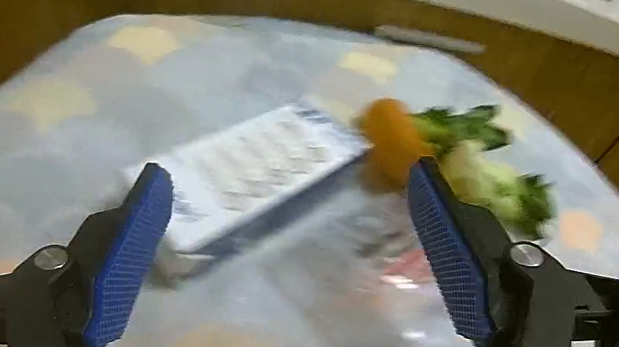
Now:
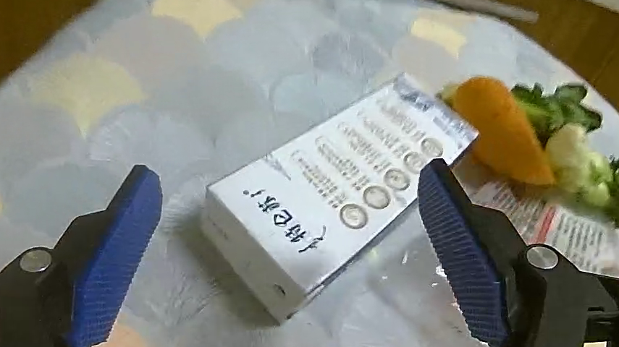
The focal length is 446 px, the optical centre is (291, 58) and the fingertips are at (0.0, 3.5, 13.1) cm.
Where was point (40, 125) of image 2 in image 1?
[12, 132]
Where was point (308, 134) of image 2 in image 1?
[210, 140]
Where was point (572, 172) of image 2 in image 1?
[469, 184]
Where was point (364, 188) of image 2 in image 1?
[248, 183]
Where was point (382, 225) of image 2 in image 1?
[261, 214]
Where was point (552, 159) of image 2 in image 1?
[449, 172]
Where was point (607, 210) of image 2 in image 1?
[518, 222]
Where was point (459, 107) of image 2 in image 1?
[367, 126]
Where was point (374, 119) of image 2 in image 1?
[268, 130]
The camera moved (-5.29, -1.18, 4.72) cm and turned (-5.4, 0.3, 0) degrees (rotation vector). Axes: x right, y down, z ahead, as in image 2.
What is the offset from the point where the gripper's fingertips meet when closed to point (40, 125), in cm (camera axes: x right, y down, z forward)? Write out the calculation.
Match in image 1: (12, 132)
Lens distortion: too large to triangulate
Depth: about 19.0 cm
Right of the camera: about -12.2 cm
Down from the camera: about 3.2 cm
Offset = (right, down, depth) - fingertips = (-12.2, 3.2, 19.0) - (0.0, 3.5, 13.1) = (-12.2, -0.3, 5.9) cm
Would closing now pinch that exact spot? no
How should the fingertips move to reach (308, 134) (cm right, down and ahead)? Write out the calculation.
Match in image 1: (210, 140)
Lens distortion: small
Corrected for the turn = (210, 140) rotated by (5.4, -0.3, 0) degrees = (209, 97)
Parallax in x = 209 - 308 = -99 px
Pixels from centre = 209 - 291 = -82 px
Depth = (focal length * move right - pixels from centre * move ahead) / parallax = (446 * (-5.29) - (-82) * 4.72) / (-99) = (-2359.34 - (-387.04)) / (-99) = -1972.3 / (-99) = 19.9 cm
Right of the camera = (x - centre x) * depth / focal length = (308 - 291) * 19.9 / 446 = 0.8 cm
Down from the camera = (y - centre y) * depth / focal length = (134 - 58) * 19.9 / 446 = 3.4 cm
Offset = (right, down, depth) - fingertips = (0.8, 3.4, 19.9) - (0.0, 3.5, 13.1) = (0.8, -0.1, 6.8) cm
Would closing now pinch that exact spot? no
